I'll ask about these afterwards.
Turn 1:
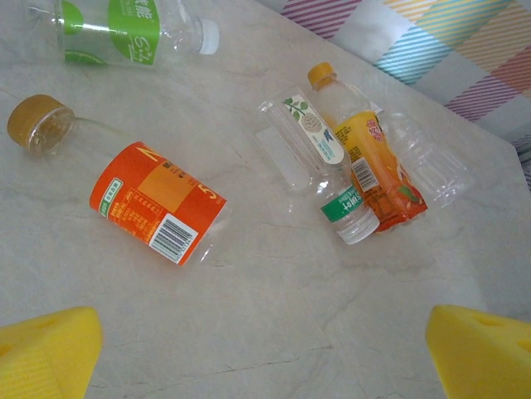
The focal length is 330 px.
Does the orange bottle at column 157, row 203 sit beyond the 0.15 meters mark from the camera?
yes
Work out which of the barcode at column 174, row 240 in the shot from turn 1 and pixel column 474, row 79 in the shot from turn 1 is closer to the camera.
the barcode at column 174, row 240 in the shot from turn 1
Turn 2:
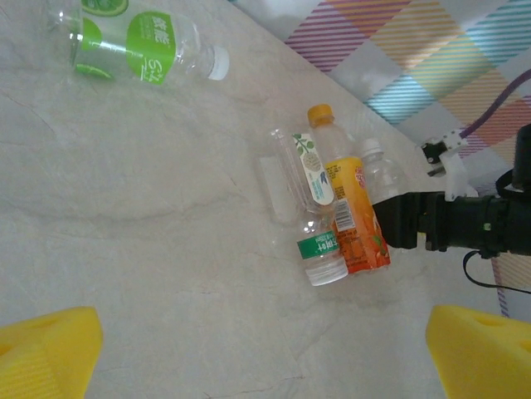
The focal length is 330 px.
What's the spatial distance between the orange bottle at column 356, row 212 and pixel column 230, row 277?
approximately 0.149 meters
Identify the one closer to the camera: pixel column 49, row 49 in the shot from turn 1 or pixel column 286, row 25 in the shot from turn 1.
pixel column 49, row 49 in the shot from turn 1
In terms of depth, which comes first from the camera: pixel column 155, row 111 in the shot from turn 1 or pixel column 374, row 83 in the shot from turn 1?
pixel column 155, row 111 in the shot from turn 1
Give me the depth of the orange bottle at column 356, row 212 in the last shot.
approximately 0.345 meters
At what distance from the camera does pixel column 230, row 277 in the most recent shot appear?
approximately 0.299 meters
